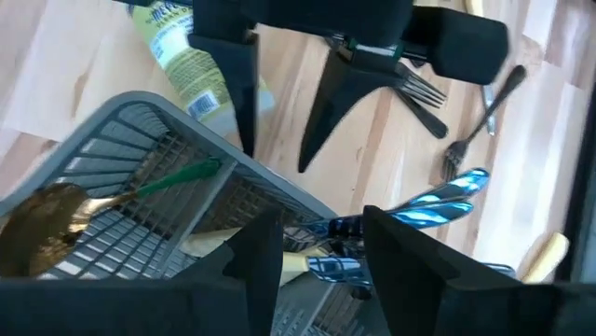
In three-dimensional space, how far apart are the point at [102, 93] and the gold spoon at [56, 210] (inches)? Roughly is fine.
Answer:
6 inches.
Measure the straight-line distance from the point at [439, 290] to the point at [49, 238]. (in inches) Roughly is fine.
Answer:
6 inches.
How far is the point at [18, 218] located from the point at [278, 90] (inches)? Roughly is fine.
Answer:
9 inches.
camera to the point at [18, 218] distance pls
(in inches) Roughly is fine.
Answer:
4 inches.
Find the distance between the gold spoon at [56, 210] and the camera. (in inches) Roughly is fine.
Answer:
5 inches.
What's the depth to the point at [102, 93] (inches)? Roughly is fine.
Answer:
10 inches.
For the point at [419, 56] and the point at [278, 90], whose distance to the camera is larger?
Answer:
The point at [278, 90].
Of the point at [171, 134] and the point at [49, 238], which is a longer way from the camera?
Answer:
The point at [171, 134].
